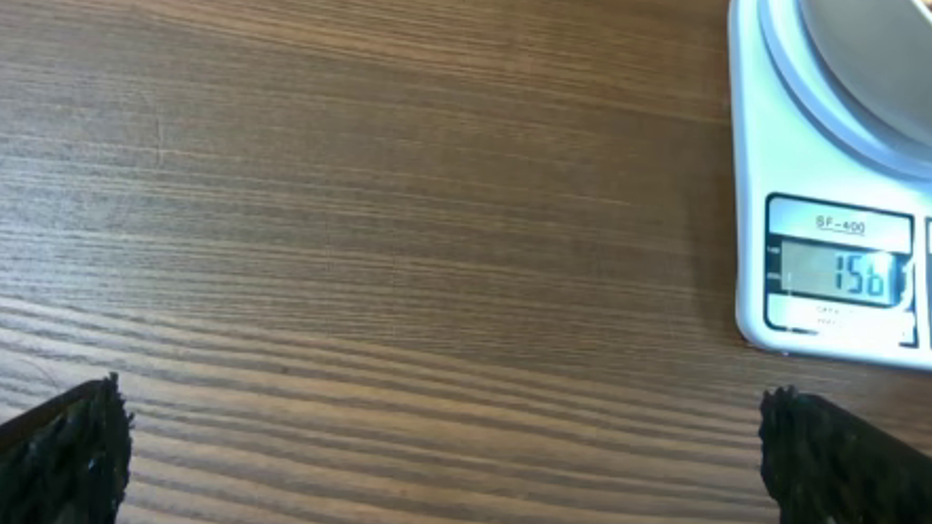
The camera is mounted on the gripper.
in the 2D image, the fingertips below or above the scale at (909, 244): Below.
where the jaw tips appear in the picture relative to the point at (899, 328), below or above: Below.
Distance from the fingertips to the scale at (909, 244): 10 inches.
